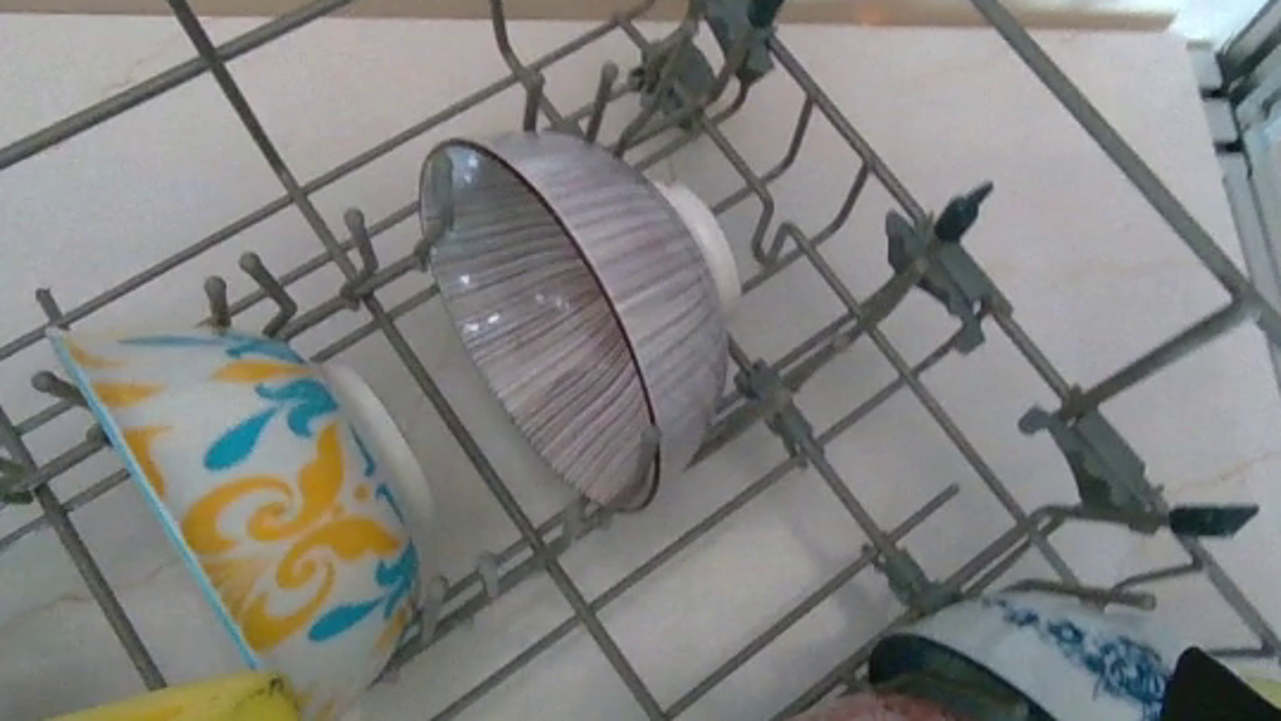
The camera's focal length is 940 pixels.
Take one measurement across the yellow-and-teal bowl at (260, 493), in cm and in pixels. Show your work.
Actual size ≈ 5.6 cm
Edge pixels: (174, 542), (385, 411)
Size in the image = √((385 - 174)² + (542 - 411)²) = 248 px
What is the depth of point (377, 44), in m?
0.375
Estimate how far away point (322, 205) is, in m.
0.337
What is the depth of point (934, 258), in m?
0.282
